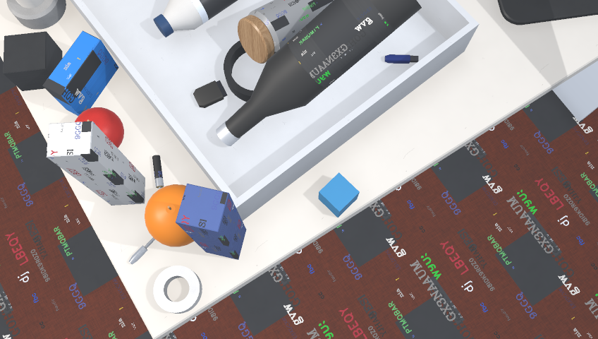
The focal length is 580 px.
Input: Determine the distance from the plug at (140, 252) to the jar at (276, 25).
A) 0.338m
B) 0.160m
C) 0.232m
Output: A)
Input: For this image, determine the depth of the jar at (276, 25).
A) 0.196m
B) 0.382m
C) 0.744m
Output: C)
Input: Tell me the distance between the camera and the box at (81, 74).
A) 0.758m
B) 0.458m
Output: A)
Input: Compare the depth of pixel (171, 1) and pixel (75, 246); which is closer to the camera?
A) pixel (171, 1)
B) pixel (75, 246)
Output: A)
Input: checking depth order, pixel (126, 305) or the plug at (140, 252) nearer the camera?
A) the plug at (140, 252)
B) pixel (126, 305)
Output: A)
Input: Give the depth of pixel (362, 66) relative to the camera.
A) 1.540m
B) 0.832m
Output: B)
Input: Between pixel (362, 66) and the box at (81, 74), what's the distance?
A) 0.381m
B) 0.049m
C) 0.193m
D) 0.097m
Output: A)
